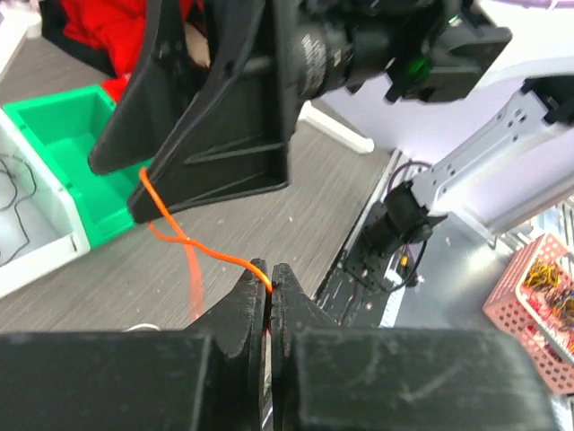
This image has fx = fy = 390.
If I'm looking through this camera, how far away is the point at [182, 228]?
21 inches
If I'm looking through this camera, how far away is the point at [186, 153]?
7 inches
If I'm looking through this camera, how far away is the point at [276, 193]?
26 inches
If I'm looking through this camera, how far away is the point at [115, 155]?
9 inches
